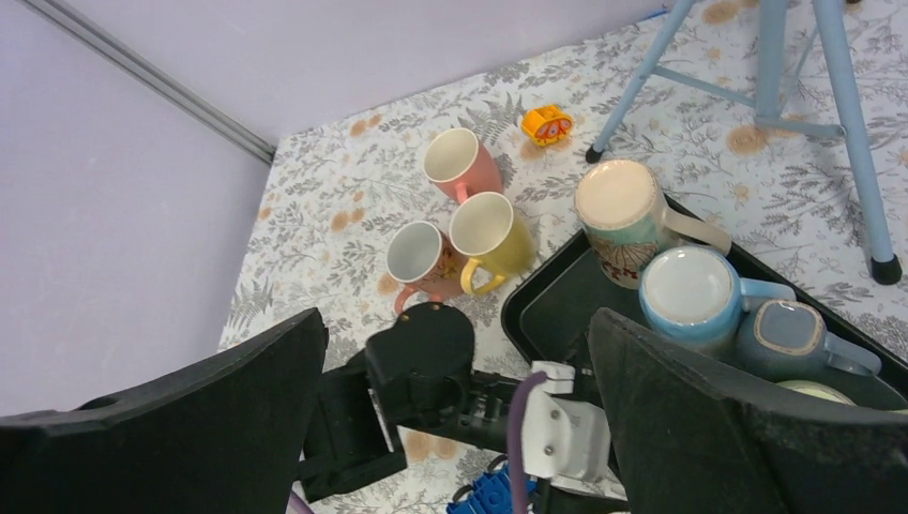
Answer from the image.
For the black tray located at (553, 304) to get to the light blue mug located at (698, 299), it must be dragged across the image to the right.
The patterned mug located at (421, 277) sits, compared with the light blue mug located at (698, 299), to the left in the photo.
